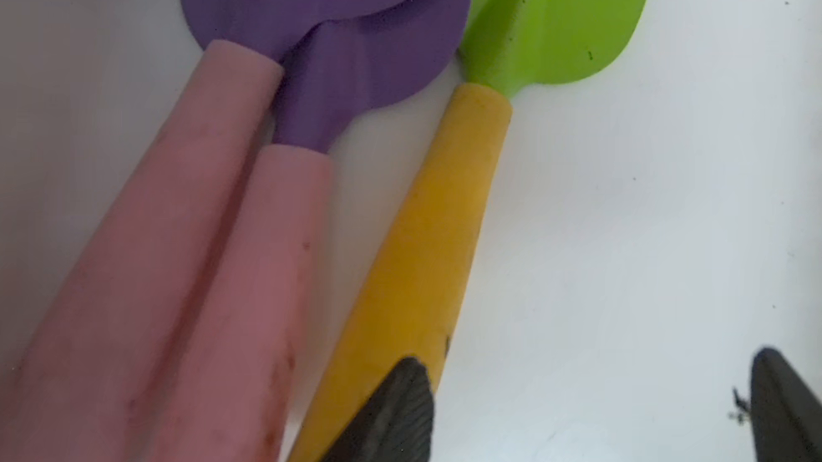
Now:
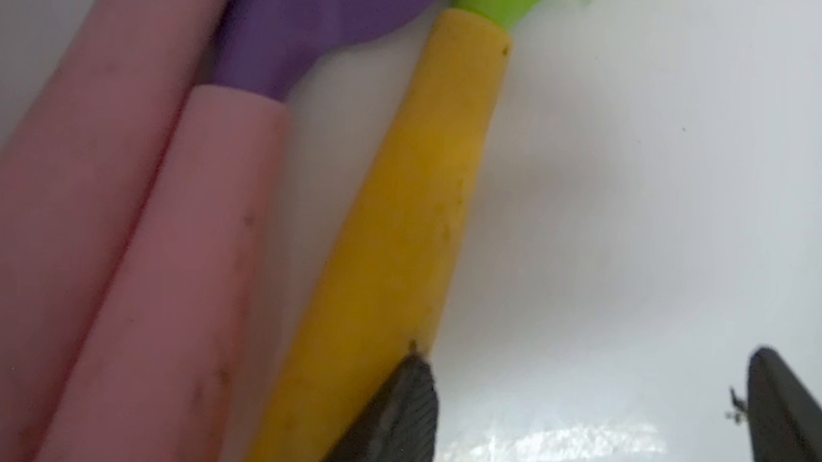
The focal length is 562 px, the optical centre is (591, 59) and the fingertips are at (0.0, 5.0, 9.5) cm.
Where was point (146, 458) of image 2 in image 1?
[243, 418]
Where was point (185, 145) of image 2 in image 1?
[258, 189]
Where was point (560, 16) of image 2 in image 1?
[546, 96]
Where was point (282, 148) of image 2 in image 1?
[328, 190]
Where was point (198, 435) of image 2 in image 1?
[274, 404]
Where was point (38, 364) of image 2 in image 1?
[147, 352]
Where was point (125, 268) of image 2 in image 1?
[218, 280]
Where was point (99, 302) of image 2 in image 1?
[196, 305]
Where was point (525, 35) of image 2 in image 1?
[521, 108]
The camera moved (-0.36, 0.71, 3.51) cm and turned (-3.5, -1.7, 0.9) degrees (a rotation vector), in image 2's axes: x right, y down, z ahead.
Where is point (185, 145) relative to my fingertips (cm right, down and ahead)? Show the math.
Match in image 1: (258, 189)
Lens distortion: small
With the camera's turn undone = (258, 189) rotated by (3.5, 1.7, -0.9) degrees = (286, 156)
Shift in x = 286 - 185 = 101 px
Pixels from centre = 286 - 591 = -305 px
Depth = (focal length * move right - pixels from centre * move ahead) / shift = (562 * (-0.36) - (-305) * 3.51) / 101 = (-202.32 - (-1070.55)) / 101 = 868.23 / 101 = 8.6 cm
Right of the camera = (x - centre x) * depth / focal length = (185 - 591) * 8.6 / 562 = -6.2 cm
Down from the camera = (y - centre y) * depth / focal length = (145 - 59) * 8.6 / 562 = 1.3 cm
Offset = (right, down, depth) - fingertips = (-6.2, 1.3, 8.6) - (0.0, 5.0, 9.5) = (-6.2, -3.7, -0.9) cm
Between the fingers? no
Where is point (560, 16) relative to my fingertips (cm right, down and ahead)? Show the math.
Match in image 1: (546, 96)
Lens distortion: small, but non-square pixels can throw off triangulation
Depth: about 13.2 cm
Right of the camera = (x - centre x) * depth / focal length = (560 - 591) * 13.2 / 562 = -0.7 cm
Down from the camera = (y - centre y) * depth / focal length = (16 - 59) * 13.2 / 562 = -1.0 cm
Offset = (right, down, depth) - fingertips = (-0.7, -1.0, 13.2) - (0.0, 5.0, 9.5) = (-0.7, -6.0, 3.7) cm
Between the fingers? no
